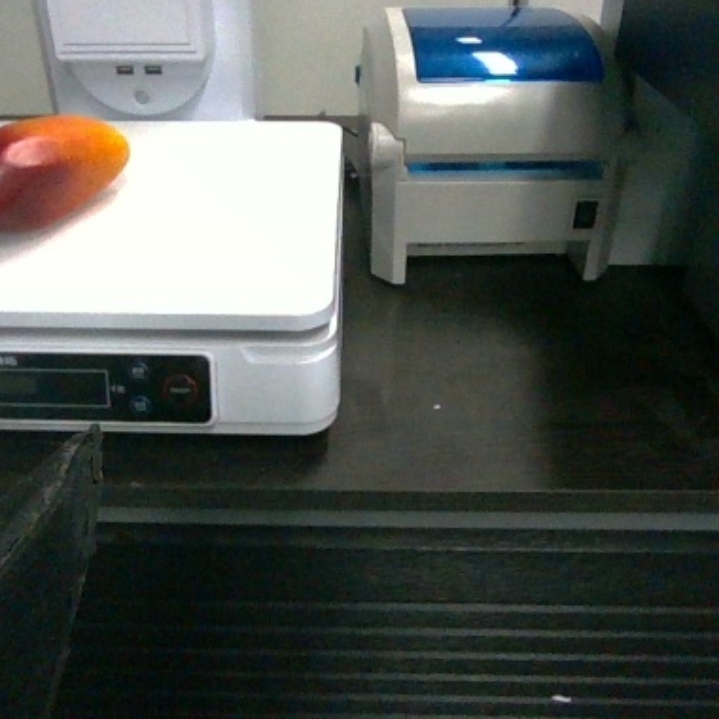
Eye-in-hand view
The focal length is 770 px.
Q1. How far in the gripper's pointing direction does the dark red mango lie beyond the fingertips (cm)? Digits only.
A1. 30.2

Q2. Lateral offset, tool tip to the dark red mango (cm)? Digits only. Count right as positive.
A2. -17.6

